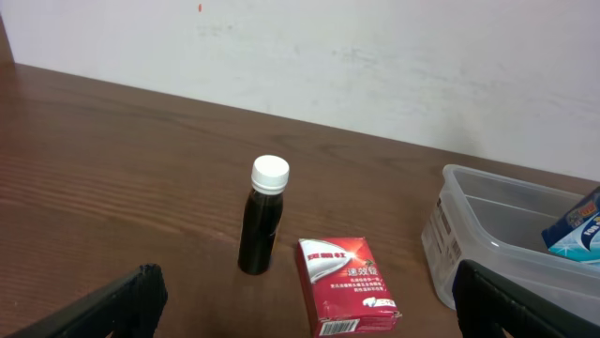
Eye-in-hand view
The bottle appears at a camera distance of 25.0 centimeters.
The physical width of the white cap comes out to 2.8 centimeters.
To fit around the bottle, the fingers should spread 2.9 centimeters.
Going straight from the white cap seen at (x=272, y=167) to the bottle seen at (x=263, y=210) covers 3.8 centimeters.
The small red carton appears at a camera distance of 24.4 centimeters.
